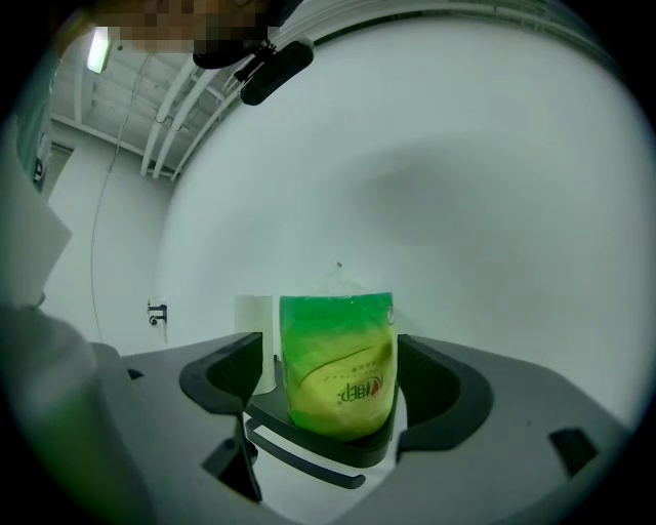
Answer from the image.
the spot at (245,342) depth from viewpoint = 6.6 cm.
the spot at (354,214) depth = 17.6 cm.
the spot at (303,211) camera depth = 21.4 cm.
